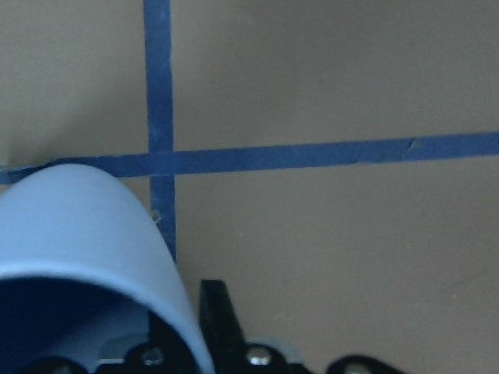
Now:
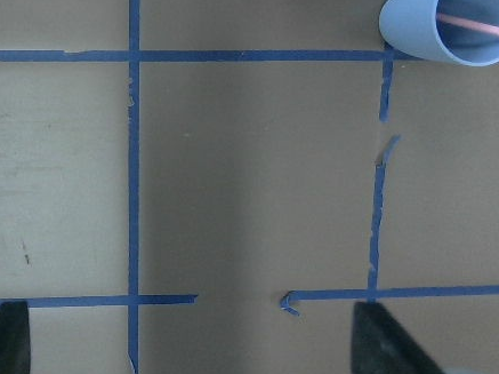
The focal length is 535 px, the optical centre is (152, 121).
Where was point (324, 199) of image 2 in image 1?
out of view
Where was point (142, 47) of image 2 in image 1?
[179, 149]
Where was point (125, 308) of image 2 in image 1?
out of view
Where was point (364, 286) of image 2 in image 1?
out of view
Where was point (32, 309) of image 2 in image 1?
out of view
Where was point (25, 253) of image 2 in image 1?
out of view
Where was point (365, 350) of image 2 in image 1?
on the gripper
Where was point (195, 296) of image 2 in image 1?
out of view
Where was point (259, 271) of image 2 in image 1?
out of view
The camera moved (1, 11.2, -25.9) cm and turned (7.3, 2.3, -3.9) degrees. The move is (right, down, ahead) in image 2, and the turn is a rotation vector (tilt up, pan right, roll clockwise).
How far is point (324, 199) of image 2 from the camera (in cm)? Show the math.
Match in image 1: out of view, so can't triangulate
Estimated depth ≈ 53.3 cm
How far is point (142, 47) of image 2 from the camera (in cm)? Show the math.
Match in image 1: (179, 149)
Lens distortion: small
Corrected for the turn = (179, 149) rotated by (-7.3, -2.3, 3.9) degrees = (153, 219)
Parallax in y = 219 − 47 = 172 px
Pixels from centre = 219 − 121 = 98 px
Depth = (focal length × move down − pixels from centre × move ahead) ÷ parallax = (535 × 11.2 − 98 × (-25.9)) ÷ 172 = (5992 − (-2538.2)) ÷ 172 = 8530.2 ÷ 172 = 49.6 cm
